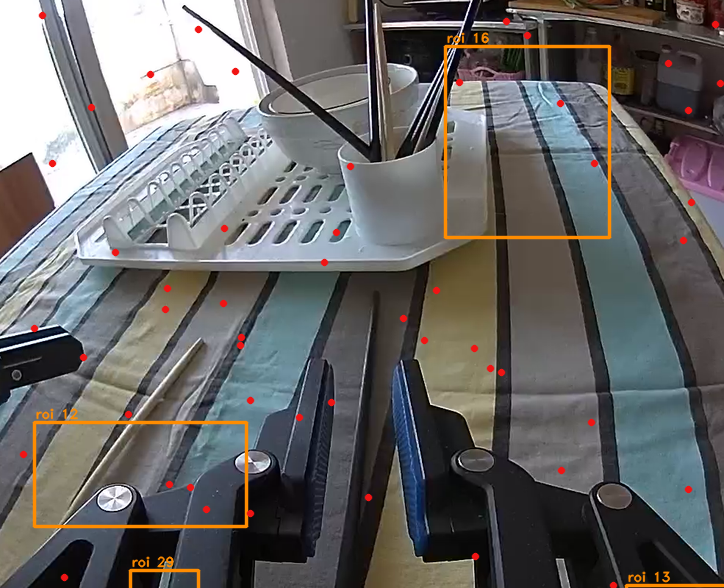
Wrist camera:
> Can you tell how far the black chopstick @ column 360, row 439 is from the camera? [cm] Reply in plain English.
21 cm.
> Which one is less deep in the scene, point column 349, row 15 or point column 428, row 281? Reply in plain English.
Point column 428, row 281, I think.
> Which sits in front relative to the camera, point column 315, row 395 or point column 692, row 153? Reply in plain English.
point column 315, row 395
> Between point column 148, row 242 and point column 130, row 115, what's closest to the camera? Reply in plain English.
That's point column 148, row 242.
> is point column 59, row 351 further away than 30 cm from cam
No.
